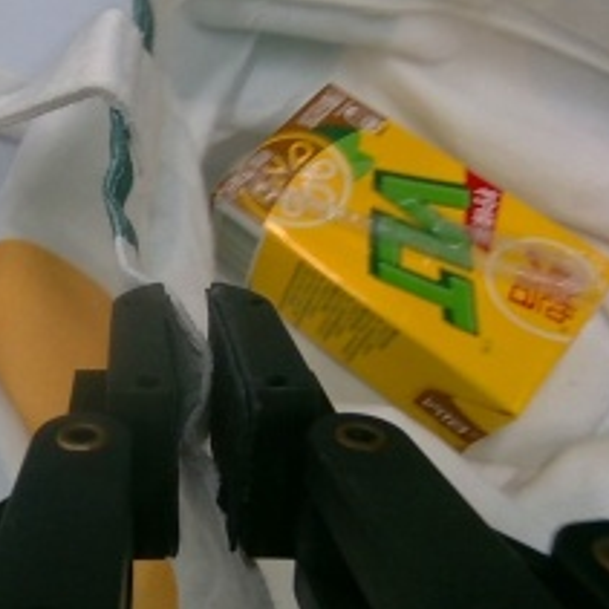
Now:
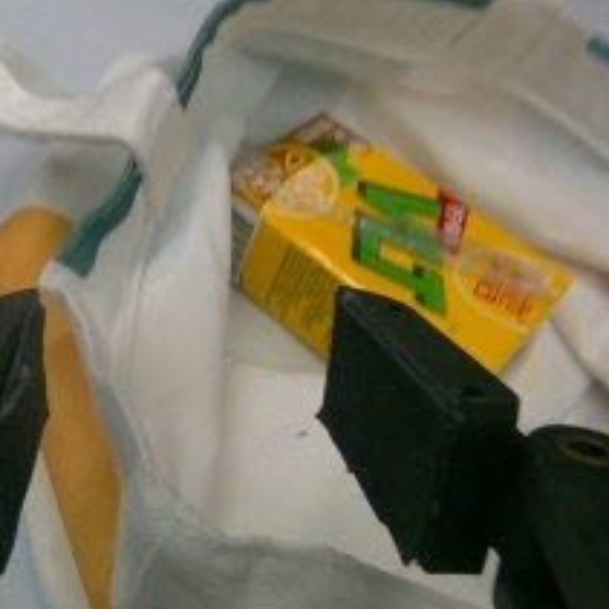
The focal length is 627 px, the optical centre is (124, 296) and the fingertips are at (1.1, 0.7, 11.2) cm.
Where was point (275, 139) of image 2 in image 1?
[274, 129]
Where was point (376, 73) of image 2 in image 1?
[362, 34]
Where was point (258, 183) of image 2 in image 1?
[259, 187]
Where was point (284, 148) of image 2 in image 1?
[285, 138]
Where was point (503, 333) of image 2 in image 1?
[543, 346]
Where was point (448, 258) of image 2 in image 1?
[478, 258]
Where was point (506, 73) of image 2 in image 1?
[504, 8]
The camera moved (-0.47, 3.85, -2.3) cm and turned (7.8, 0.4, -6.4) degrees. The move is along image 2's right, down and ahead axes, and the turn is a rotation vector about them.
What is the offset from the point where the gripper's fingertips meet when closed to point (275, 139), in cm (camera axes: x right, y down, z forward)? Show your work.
In image 1: (274, 129)
Lens distortion: small
Corrected for the turn = (274, 129) rotated by (-7.8, -0.4, 6.4) degrees = (278, 235)
Shift in y = 235 − 139 = 96 px
Pixels from centre = 235 − 296 = -61 px
Depth = (focal length × move down − pixels from centre × move ahead) ÷ shift = (627 × 3.85 − (-61) × (-2.3)) ÷ 96 = (2413.95 − 140.3) ÷ 96 = 2273.65 ÷ 96 = 23.7 cm
Right of the camera = (x − centre x) × depth ÷ focal length = (275 − 124) × 23.7 ÷ 627 = 5.7 cm
Down from the camera = (y − centre y) × depth ÷ focal length = (139 − 296) × 23.7 ÷ 627 = -5.9 cm
From the fingertips = (right, down, depth) − fingertips = (5.7, -5.9, 23.7) − (1.1, 0.7, 11.2) = (4.6, -6.6, 12.5) cm
Between the fingers? no
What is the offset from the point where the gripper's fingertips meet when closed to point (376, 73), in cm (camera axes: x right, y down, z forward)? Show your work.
In image 1: (362, 34)
Lens distortion: small
Corrected for the turn = (362, 34) rotated by (-7.8, -0.4, 6.4) degrees = (369, 156)
Shift in y = 156 − 73 = 83 px
Pixels from centre = 156 − 296 = -140 px
Depth = (focal length × move down − pixels from centre × move ahead) ÷ shift = (627 × 3.85 − (-140) × (-2.3)) ÷ 83 = (2413.95 − 322) ÷ 83 = 2091.95 ÷ 83 = 25.2 cm
Right of the camera = (x − centre x) × depth ÷ focal length = (376 − 124) × 25.2 ÷ 627 = 10.1 cm
Down from the camera = (y − centre y) × depth ÷ focal length = (73 − 296) × 25.2 ÷ 627 = -9.0 cm
From the fingertips = (right, down, depth) − fingertips = (10.1, -9.0, 25.2) − (1.1, 0.7, 11.2) = (9.0, -9.7, 14.0) cm
Between the fingers? no
